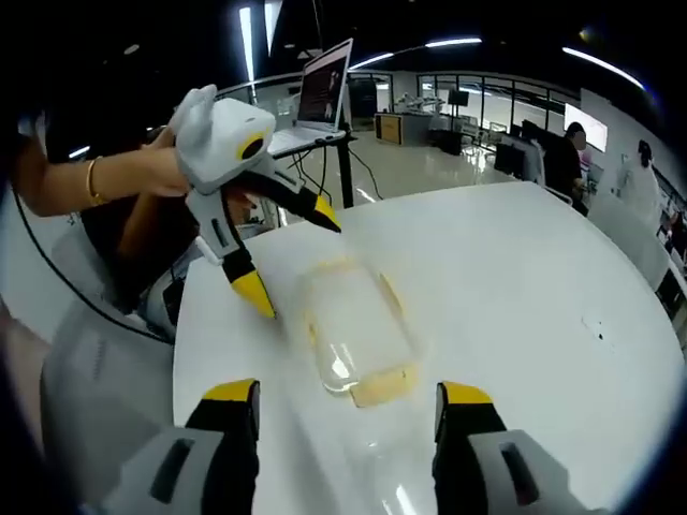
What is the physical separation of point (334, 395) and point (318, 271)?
18.1 cm

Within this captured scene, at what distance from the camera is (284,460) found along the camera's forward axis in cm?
14.8

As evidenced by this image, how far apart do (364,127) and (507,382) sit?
19.336 feet

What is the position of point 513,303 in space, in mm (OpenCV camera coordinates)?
(236, 40, 251)

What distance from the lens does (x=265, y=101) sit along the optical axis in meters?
3.945

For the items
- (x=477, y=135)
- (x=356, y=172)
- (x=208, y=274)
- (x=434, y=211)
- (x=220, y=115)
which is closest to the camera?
(x=220, y=115)

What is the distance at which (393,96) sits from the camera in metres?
3.915

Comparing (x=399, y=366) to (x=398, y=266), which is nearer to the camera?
(x=399, y=366)

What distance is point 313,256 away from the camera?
35.6 cm

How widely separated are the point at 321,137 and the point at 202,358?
46.1 cm

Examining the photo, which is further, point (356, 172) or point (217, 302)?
point (356, 172)

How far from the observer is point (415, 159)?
3311mm

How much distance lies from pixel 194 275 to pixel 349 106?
5748 millimetres

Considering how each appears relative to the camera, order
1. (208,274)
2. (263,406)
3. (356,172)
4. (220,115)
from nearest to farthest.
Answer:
(220,115) → (263,406) → (208,274) → (356,172)

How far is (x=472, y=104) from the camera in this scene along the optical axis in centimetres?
318.4

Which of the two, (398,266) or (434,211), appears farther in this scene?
(434,211)

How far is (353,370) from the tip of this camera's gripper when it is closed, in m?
0.097

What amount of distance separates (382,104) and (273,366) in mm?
5725

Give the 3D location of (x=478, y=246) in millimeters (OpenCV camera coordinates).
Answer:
(235, -51, 348)

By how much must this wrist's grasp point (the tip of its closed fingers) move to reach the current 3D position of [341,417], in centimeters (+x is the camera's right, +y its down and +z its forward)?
(-1.4, 7.7, 5.2)

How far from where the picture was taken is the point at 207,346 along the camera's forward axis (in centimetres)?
24.3

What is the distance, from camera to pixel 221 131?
121mm

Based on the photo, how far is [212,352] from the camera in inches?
9.29

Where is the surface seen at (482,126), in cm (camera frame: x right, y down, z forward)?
(293.7, -318.3, 337.5)

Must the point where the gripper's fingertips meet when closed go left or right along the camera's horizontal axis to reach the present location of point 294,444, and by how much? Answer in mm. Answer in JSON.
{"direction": "left", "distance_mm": 57}

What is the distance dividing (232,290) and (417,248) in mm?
299

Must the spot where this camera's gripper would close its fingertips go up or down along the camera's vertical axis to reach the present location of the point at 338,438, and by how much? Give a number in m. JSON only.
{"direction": "down", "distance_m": 0.091}
